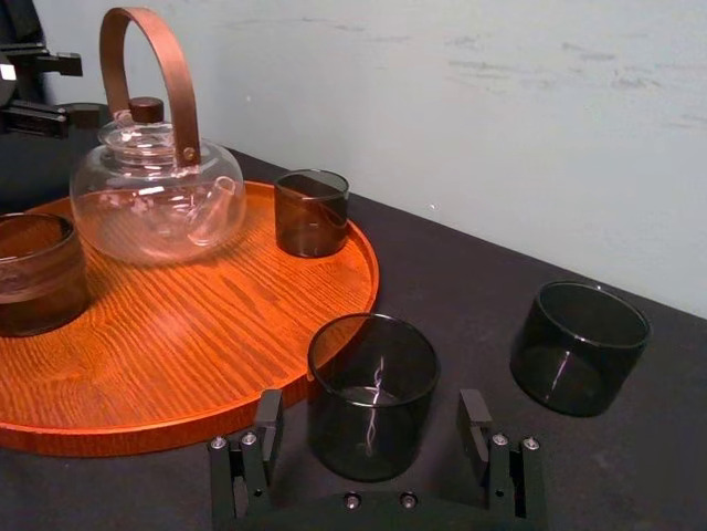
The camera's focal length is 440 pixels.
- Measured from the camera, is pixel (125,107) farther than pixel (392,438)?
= yes
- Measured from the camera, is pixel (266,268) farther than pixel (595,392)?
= yes
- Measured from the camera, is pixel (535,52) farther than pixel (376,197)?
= no
